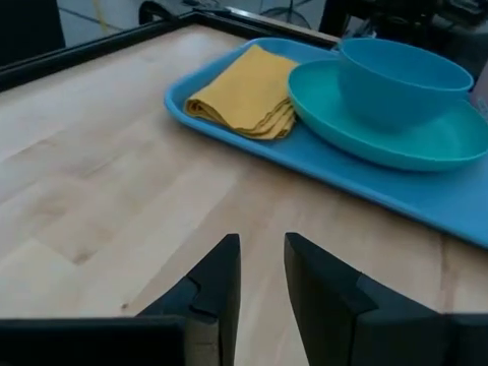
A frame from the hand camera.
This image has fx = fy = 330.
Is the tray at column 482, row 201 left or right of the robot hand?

Right.

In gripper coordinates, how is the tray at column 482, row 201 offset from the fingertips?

Right by 25.1 cm, down by 7.4 cm, forward by 21.6 cm.

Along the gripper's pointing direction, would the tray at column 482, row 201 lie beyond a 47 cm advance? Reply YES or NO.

NO.

